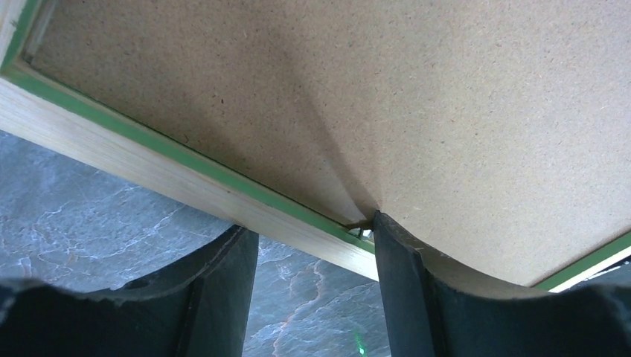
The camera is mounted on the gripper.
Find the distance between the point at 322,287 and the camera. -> approx. 0.202 m
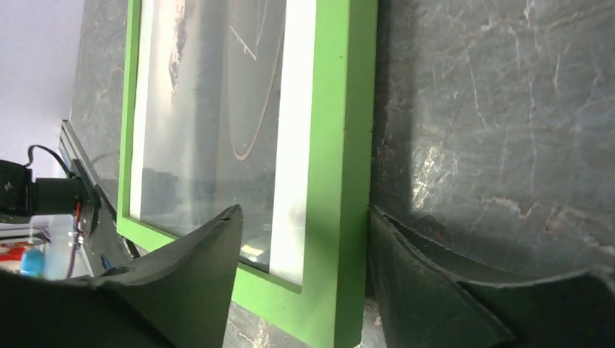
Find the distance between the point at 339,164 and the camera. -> approx. 0.129 m
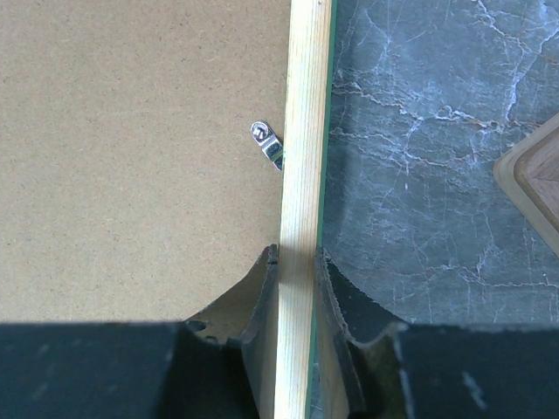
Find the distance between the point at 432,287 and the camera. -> approx. 0.156 m
